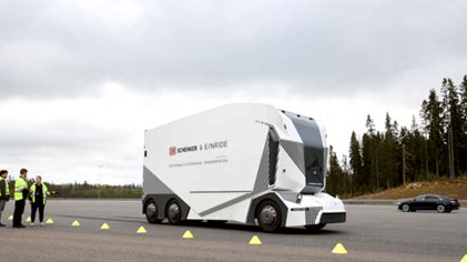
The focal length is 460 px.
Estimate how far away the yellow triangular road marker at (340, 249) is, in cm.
867.2
